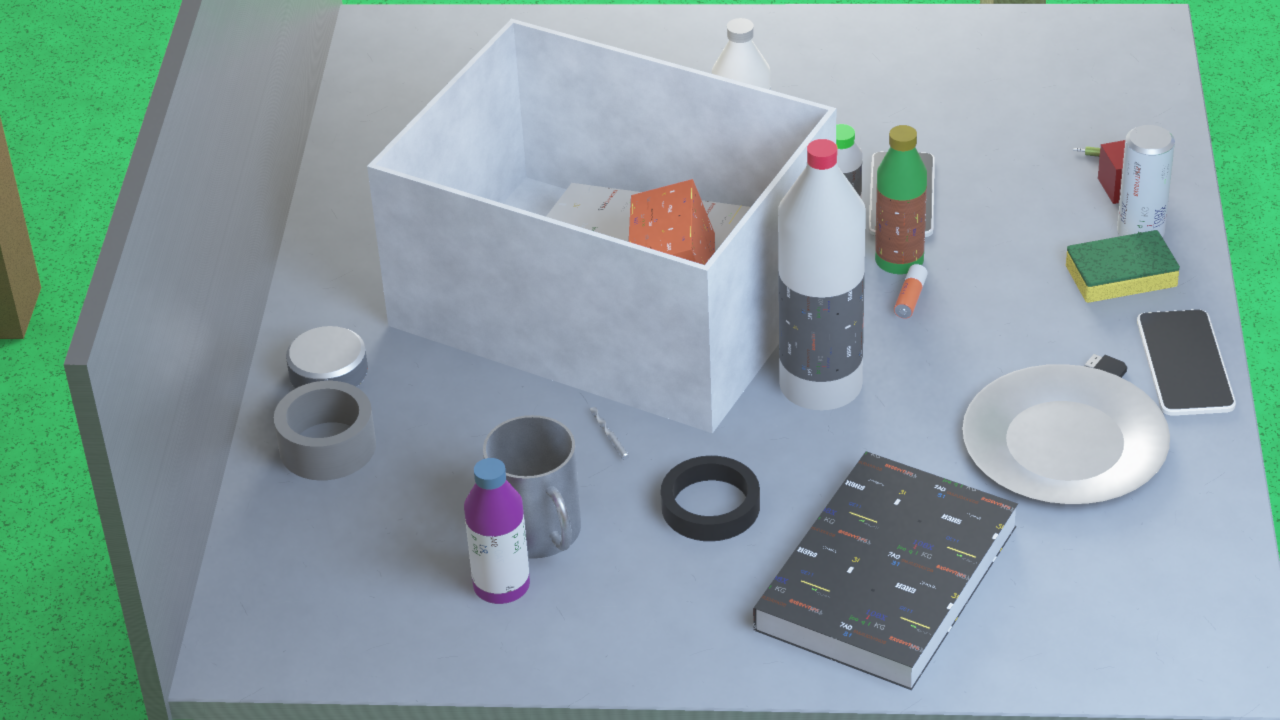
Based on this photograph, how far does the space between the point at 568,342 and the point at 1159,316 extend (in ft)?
2.105

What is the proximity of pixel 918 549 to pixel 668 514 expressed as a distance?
0.840 feet

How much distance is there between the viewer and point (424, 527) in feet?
9.091

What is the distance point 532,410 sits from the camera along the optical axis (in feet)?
9.504

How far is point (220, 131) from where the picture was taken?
281.3 centimetres

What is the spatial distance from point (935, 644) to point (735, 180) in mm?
658

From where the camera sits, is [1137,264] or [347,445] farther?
[1137,264]

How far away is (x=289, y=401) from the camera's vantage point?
285.1 cm

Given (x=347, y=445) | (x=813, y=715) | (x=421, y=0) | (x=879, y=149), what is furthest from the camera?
(x=421, y=0)

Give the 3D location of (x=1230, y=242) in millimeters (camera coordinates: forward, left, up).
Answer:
(4156, -896, 178)

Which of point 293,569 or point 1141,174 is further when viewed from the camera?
point 1141,174

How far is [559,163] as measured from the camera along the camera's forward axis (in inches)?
124.25

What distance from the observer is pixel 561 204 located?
3069mm

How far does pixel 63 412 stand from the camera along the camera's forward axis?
13.028ft

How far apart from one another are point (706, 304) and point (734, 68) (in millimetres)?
428

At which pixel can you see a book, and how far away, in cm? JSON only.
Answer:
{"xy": [886, 569], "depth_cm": 265.6}

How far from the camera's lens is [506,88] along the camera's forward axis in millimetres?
3086

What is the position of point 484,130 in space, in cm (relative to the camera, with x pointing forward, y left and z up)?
(306.7, 17.4, 25.7)
